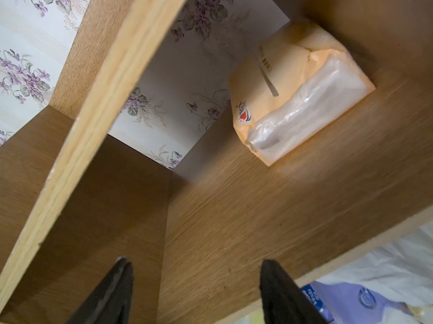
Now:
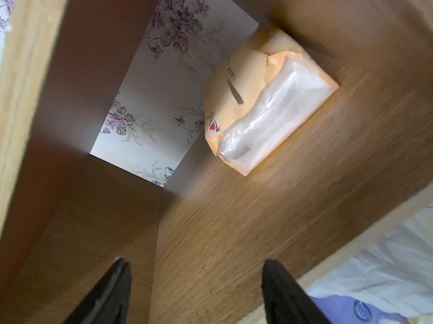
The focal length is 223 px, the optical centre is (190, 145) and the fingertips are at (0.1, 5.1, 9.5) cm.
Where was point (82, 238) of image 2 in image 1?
[98, 212]
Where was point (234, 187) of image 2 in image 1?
[256, 176]
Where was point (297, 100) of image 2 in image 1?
[334, 98]
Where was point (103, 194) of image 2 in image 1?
[118, 172]
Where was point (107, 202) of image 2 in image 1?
[121, 180]
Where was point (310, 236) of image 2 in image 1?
[339, 226]
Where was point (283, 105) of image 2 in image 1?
[319, 101]
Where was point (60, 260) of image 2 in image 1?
[79, 231]
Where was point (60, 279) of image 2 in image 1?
[79, 249]
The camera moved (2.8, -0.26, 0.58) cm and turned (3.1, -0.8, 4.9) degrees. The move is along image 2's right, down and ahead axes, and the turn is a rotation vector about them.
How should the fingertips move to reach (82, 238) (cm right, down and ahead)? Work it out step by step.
Same point in image 1: (98, 212)
Lens distortion: small
Corrected for the turn = (98, 212) rotated by (-3.1, 0.8, -4.9) degrees = (107, 233)
Shift in x = 107 - 82 = 25 px
Pixels from centre = 107 - 190 = -83 px
Depth = (focal length × move right - pixels from centre × move ahead) / shift = (223 × 2.8 - (-83) × 0.58) / 25 = (624.4 - (-48.14)) / 25 = 672.54 / 25 = 26.9 cm
Right of the camera ≈ -13.0 cm
Down from the camera ≈ 10.5 cm
Offset = (right, down, depth) - fingertips = (-13.0, 10.5, 26.9) - (0.1, 5.1, 9.5) = (-13.1, 5.4, 17.4) cm
Is that point where the fingertips would close? no
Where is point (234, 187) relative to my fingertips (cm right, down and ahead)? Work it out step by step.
Same point in image 1: (256, 176)
Lens distortion: small
Corrected for the turn = (256, 176) rotated by (-3.1, 0.8, -4.9) degrees = (263, 183)
Shift in x = 263 - 234 = 29 px
Pixels from centre = 263 - 190 = 73 px
Depth = (focal length × move right - pixels from centre × move ahead) / shift = (223 × 2.8 - 73 × 0.58) / 29 = (624.4 - 42.34) / 29 = 582.06 / 29 = 20.1 cm
Right of the camera ≈ 4.0 cm
Down from the camera ≈ 3.6 cm
Offset = (right, down, depth) - fingertips = (4.0, 3.6, 20.1) - (0.1, 5.1, 9.5) = (3.9, -1.5, 10.6) cm
Is that point where the fingertips would close? no
